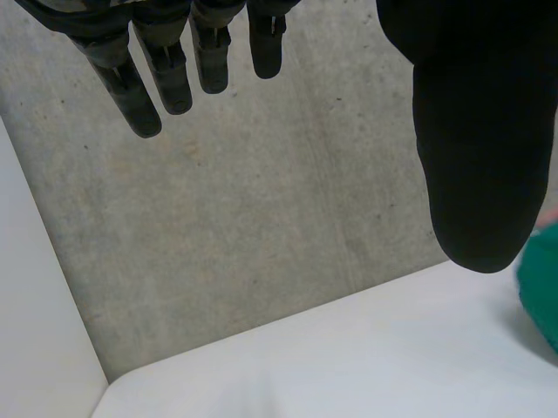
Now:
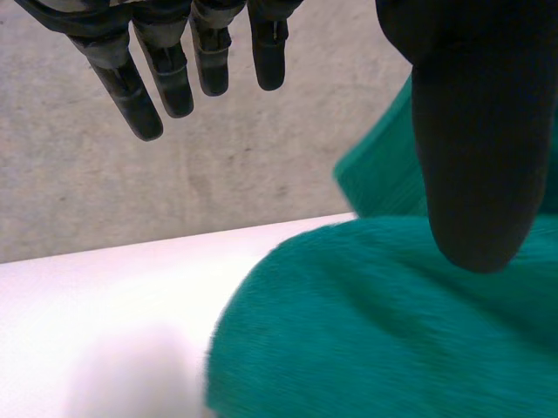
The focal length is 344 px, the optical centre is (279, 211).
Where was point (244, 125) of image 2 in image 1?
[384, 186]
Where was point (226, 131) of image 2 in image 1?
[370, 195]
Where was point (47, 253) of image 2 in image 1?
[251, 326]
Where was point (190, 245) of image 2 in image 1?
[361, 303]
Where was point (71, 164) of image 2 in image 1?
[256, 253]
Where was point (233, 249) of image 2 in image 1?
[402, 303]
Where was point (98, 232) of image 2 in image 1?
[283, 303]
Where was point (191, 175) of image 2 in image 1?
[347, 240]
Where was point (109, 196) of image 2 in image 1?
[287, 272]
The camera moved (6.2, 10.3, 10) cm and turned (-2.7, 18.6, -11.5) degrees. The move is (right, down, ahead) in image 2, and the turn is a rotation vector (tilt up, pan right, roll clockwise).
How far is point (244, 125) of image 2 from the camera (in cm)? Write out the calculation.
Same point in image 1: (384, 186)
Lens distortion: small
Without the rotation = (384, 186) rotated by (2.7, -18.6, 11.5) degrees = (274, 181)
Shift in y = 181 - 125 = 56 px
Pixels from centre = 181 - 211 = -30 px
Depth = (focal length * move down - pixels from centre * move ahead) / shift = (344 * 10.3 - (-30) * 10) / 56 = (3543.2 - (-300)) / 56 = 3843.2 / 56 = 68.6 cm
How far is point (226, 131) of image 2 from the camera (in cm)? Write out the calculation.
Same point in image 1: (370, 195)
Lens distortion: small
Without the rotation = (370, 195) rotated by (2.7, -18.6, 11.5) degrees = (260, 186)
Shift in y = 186 - 131 = 55 px
Pixels from centre = 186 - 211 = -25 px
Depth = (focal length * move down - pixels from centre * move ahead) / shift = (344 * 10.3 - (-25) * 10) / 55 = (3543.2 - (-250)) / 55 = 3793.2 / 55 = 69.0 cm
